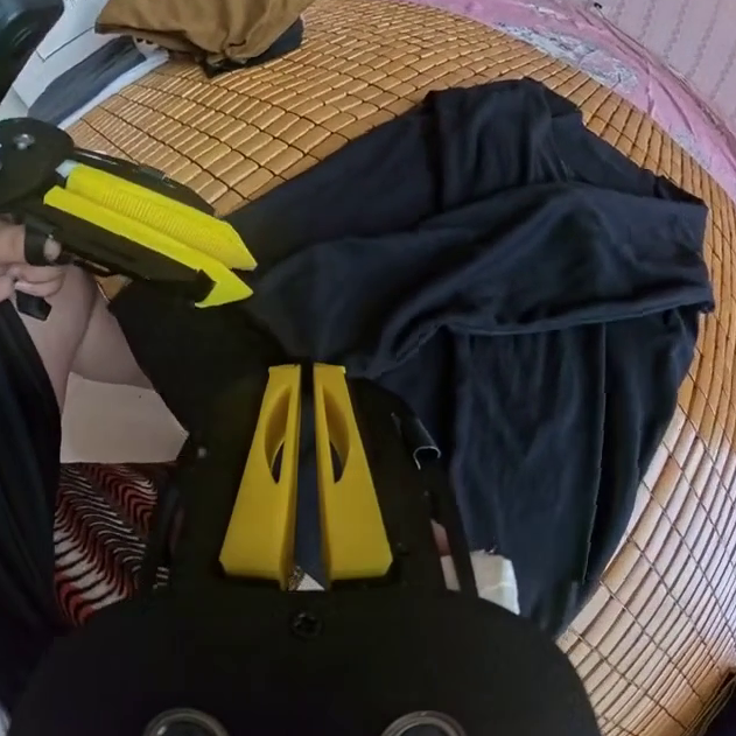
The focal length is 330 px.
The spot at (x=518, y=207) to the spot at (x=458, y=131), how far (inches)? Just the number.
4.0

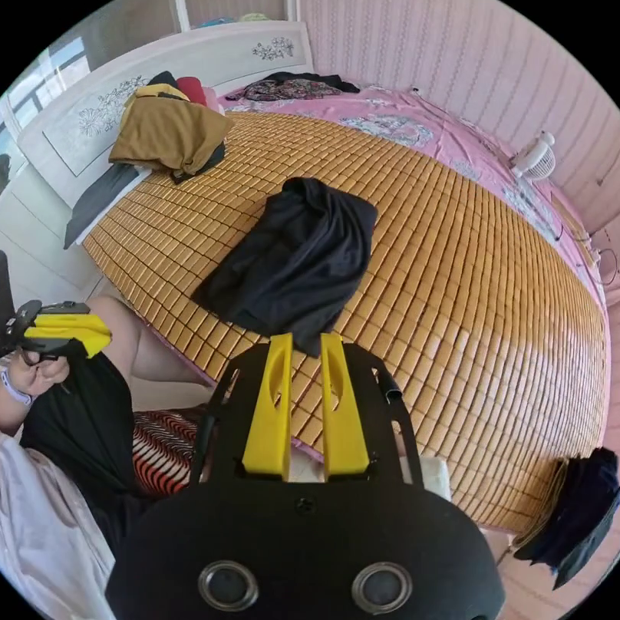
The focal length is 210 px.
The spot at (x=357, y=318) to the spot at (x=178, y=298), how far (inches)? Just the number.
11.3

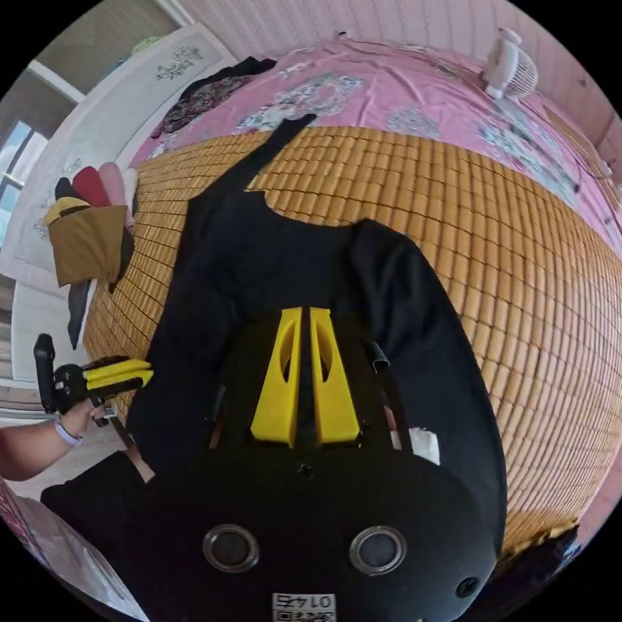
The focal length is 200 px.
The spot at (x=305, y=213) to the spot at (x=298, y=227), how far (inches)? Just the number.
1.1

